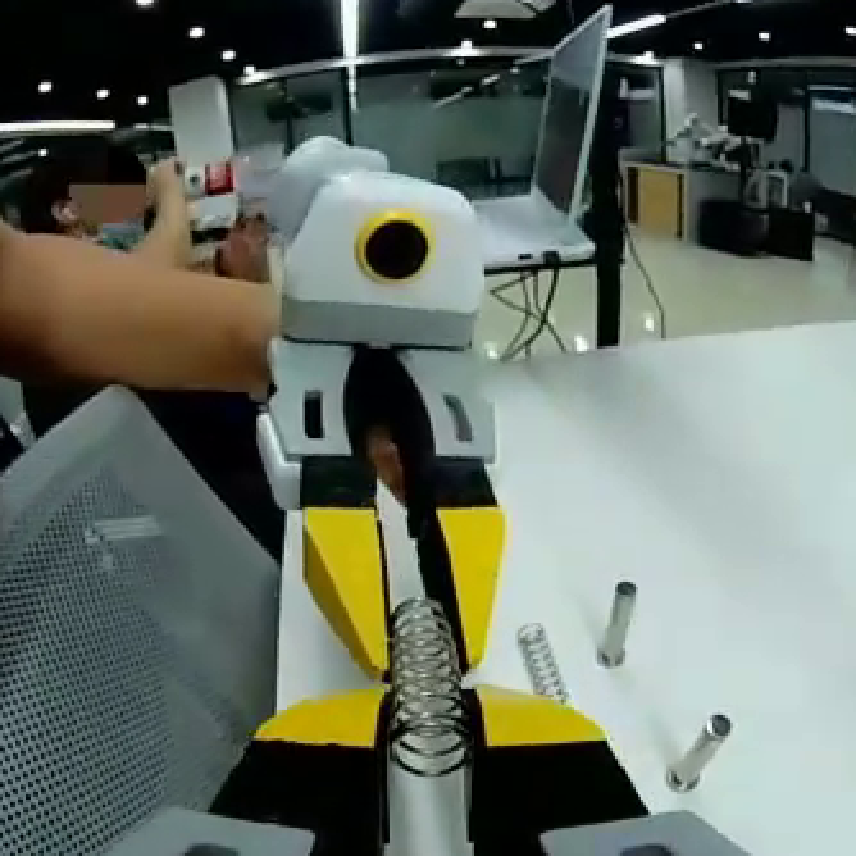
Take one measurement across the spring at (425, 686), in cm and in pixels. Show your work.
True size ≈ 1.6 cm
Edge pixels: (390, 686), (460, 686)
Size in pixels = 460 - 390 = 70 px
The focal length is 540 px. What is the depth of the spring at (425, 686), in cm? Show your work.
Depth = focal length * true size / size in pixels = 540 * 1.6 / 70 = 12.3 cm
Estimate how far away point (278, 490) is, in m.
0.168
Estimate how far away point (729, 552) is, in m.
0.331
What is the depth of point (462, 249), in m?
0.186
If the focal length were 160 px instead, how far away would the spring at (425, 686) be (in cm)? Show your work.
Depth = focal length * true size / size in pixels = 160 * 1.6 / 70 = 3.7 cm
